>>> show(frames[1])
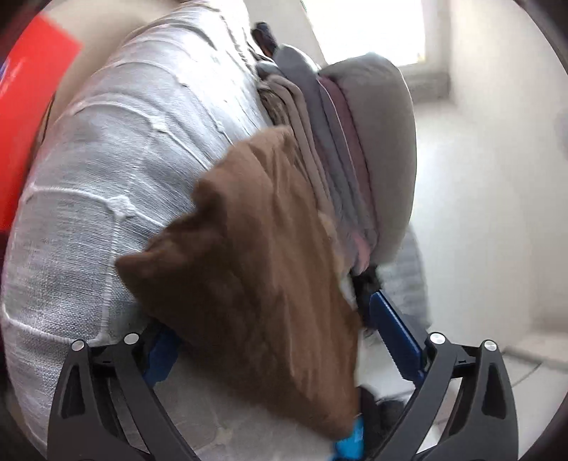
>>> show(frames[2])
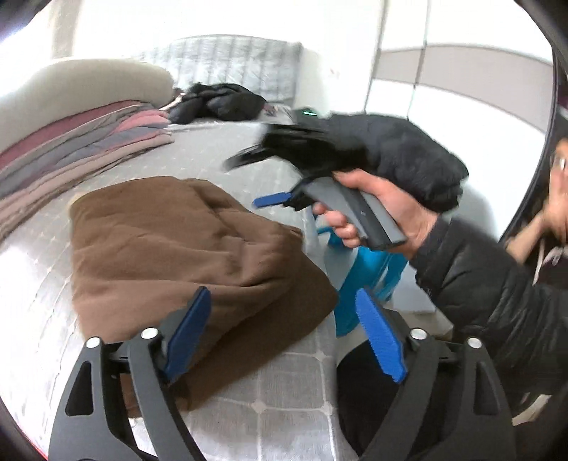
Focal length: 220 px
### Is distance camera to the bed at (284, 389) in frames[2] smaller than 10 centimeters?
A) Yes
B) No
B

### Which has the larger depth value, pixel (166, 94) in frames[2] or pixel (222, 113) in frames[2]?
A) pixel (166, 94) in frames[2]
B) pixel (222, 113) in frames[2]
B

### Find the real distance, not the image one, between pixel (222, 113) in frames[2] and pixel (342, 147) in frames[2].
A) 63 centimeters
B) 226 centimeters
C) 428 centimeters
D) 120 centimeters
D

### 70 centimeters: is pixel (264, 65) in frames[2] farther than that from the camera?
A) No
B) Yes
B

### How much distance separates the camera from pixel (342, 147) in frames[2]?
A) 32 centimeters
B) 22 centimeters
B

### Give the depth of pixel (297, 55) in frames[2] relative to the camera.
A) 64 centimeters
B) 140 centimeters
B

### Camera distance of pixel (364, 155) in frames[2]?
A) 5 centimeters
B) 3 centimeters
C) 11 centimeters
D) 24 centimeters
D

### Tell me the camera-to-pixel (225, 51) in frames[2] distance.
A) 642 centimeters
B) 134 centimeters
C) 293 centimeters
B

